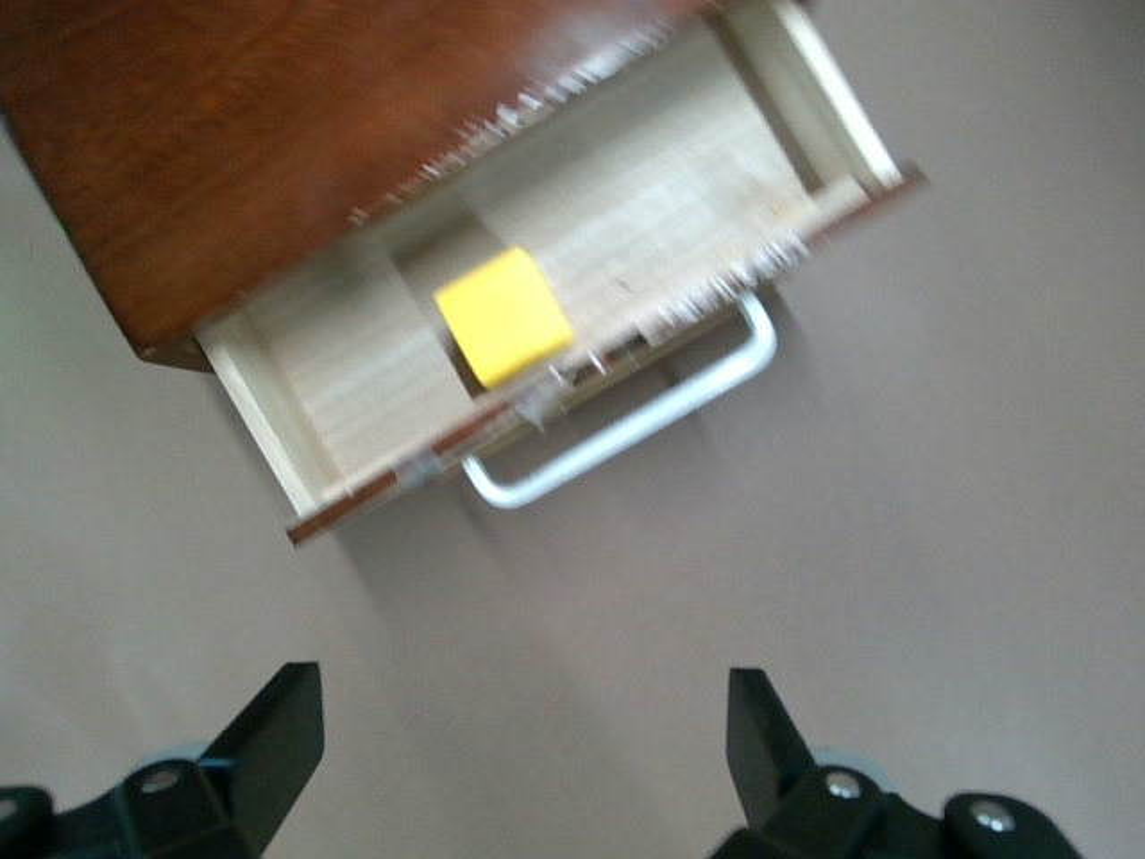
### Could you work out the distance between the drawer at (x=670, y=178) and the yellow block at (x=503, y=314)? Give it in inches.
About 4.9 inches.

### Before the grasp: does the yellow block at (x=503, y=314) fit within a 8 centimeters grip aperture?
Yes.

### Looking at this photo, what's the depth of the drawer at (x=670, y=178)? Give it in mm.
About 371 millimeters.

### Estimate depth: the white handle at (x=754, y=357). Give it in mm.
About 343 millimeters.

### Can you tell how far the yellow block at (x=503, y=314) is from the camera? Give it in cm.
About 32.7 centimeters.

